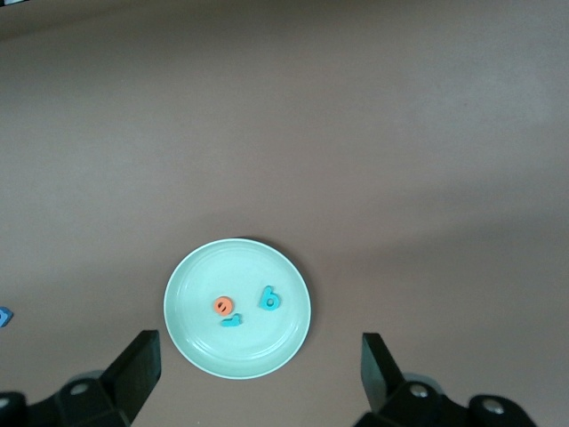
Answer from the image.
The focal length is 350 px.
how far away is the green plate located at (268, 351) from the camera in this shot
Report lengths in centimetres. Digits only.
49.0
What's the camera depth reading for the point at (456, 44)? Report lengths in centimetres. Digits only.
43.5
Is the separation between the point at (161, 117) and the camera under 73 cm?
Yes
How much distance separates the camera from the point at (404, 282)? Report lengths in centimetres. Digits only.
47.7
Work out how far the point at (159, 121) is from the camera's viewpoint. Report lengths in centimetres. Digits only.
45.9
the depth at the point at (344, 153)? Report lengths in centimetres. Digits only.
45.7
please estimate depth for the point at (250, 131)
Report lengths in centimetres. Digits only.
45.7
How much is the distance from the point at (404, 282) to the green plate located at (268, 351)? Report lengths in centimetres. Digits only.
21.7
